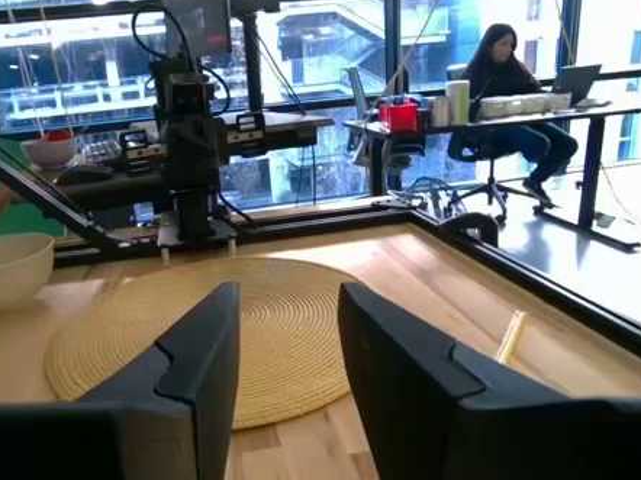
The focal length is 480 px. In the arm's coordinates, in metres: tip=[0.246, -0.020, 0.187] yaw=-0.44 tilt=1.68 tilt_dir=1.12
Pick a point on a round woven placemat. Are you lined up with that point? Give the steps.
Round woven placemat: pixel (283, 338)
Spot straight below the gripper: below the picture
Offset right in the picture ≈ 0.003 m
Offset up in the picture ≈ 0.313 m
Picture right, in the arm's axes = (cos(yaw), sin(yaw)) = (cos(-0.44), sin(-0.44)) = (0.905, -0.426)
Picture up, in the arm's axes = (-sin(yaw), cos(yaw)) = (0.426, 0.905)
Move = offset right * picture right + offset up * picture up = 0.003 * (0.905, -0.426) + 0.313 * (0.426, 0.905) = (0.136, 0.282) m
New position = tip + move = (0.246, -0.020) + (0.136, 0.282) = (0.382, 0.262) m
Distance to move = sqrt(0.136^2 + 0.282^2) = 0.313 m
Lined up (within 0.02 m)? 0.313 >= 0.02, so no
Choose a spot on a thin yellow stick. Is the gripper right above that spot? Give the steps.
Thin yellow stick: pixel (509, 338)
Spot straight below the gripper: below the picture
Offset right in the picture ≈ 0.206 m
Offset up in the picture ≈ 0.284 m
Picture right, in the arm's axes = (cos(yaw), sin(yaw)) = (cos(-0.44), sin(-0.44)) = (0.905, -0.426)
Picture up, in the arm's axes = (-sin(yaw), cos(yaw)) = (0.426, 0.905)
Move = offset right * picture right + offset up * picture up = 0.206 * (0.905, -0.426) + 0.284 * (0.426, 0.905) = (0.307, 0.169) m
New position = tip + move = (0.246, -0.020) + (0.307, 0.169) = (0.553, 0.149) m
Distance to move = sqrt(0.307^2 + 0.169^2) = 0.350 m
Lined up (within 0.02 m)? 0.350 >= 0.02, so no
